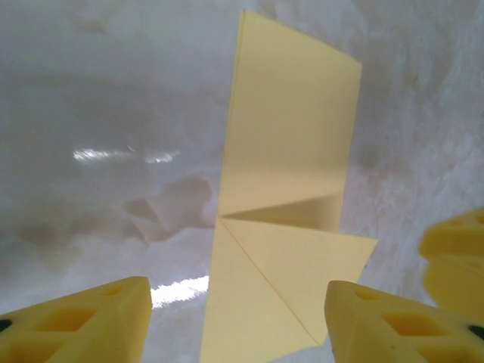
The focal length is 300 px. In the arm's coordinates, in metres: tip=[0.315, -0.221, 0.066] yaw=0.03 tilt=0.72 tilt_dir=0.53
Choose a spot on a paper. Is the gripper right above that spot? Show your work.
Paper: pixel (280, 247)
Spot straight below the gripper: (169, 246)
Error right in the picture ≈ 0.068 m
Error up in the picture ≈ -0.014 m
Picture right, in the arm's axes = (cos(yaw), sin(yaw)) = (cos(0.03), sin(0.03)) = (1.000, 0.030)
Picture up, in the arm's axes = (-sin(yaw), cos(yaw)) = (-0.030, 1.000)
Move = error right × picture right + error up × picture up = 0.068 × (1.000, 0.030) + (-0.014) × (-0.030, 1.000) = (0.068, -0.012) m
Target = tip + move = (0.315, -0.221) + (0.068, -0.012) = (0.383, -0.233) m
Length of the move = √(0.068² + (-0.012)²) = 0.069 m
Lined up (within 0.02 m)? 0.069 ≥ 0.02, so no
